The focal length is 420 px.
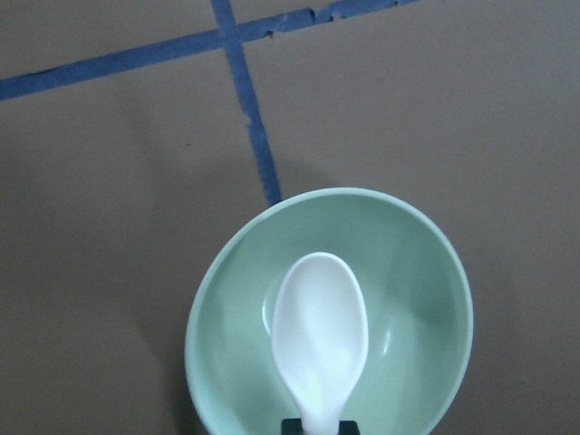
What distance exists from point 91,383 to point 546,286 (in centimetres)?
28.2

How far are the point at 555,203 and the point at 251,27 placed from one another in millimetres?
219

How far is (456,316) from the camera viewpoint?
0.710ft

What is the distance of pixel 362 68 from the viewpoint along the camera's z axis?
9.50 inches

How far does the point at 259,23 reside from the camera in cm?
22.8

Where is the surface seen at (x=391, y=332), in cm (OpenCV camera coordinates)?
(5.7, 6.3, 23.8)

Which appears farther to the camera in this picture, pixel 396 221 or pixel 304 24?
pixel 304 24

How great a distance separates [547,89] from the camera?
0.266 meters

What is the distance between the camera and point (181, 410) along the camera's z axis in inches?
9.19

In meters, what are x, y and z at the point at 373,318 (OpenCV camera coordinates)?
(0.048, 0.056, 0.241)

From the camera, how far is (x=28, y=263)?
8.41 inches

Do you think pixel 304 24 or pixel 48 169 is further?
pixel 304 24

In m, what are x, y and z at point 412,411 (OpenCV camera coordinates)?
(0.064, 0.100, 0.220)

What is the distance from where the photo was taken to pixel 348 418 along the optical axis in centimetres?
22.9

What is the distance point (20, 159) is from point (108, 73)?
0.061 m

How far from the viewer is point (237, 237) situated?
0.601ft

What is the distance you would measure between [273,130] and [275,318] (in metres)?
0.103

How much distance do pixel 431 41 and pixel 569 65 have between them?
9.8 centimetres

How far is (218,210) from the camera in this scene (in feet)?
0.756

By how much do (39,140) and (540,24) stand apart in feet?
0.979
